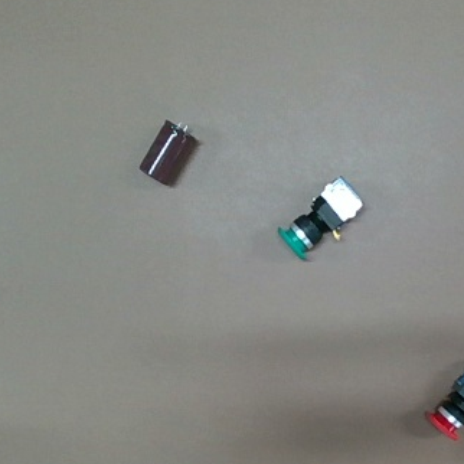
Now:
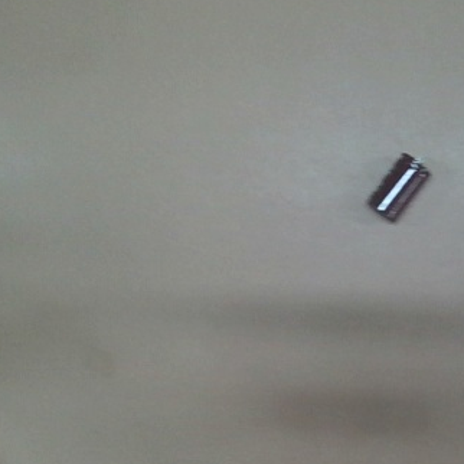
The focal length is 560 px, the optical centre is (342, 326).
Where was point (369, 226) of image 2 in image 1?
[149, 192]
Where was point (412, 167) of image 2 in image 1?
[173, 132]
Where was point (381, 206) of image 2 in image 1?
[151, 170]
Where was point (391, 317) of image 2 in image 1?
[180, 274]
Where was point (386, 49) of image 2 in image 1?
[146, 27]
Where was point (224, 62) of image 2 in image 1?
out of view
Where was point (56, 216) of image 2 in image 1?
out of view
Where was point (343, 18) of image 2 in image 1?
[103, 1]
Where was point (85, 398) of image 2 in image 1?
out of view
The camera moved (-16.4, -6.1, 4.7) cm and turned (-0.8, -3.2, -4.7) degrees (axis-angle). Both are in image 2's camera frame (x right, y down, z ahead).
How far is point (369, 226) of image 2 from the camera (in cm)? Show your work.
In image 1: (149, 192)
Lens distortion: small
Without the rotation = (149, 192) rotated by (0.8, 3.2, 4.7) degrees = (194, 172)
Shift in x = 194 - 369 = -175 px
Pixels from centre = 194 - 342 = -148 px
Depth = (focal length * move right - pixels from centre * move ahead) / shift = (560 * (-16.4) - (-148) * 4.7) / (-175) = (-9184 - (-695.6)) / (-175) = -8488.4 / (-175) = 48.5 cm
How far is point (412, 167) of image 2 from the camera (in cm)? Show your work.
In image 1: (173, 132)
Lens distortion: small
Without the rotation = (173, 132) rotated by (0.8, 3.2, 4.7) degrees = (222, 114)
Shift in x = 222 - 412 = -190 px
Pixels from centre = 222 - 342 = -120 px
Depth = (focal length * move right - pixels from centre * move ahead) / shift = (560 * (-16.4) - (-120) * 4.7) / (-190) = (-9184 - (-564)) / (-190) = -8620 / (-190) = 45.4 cm
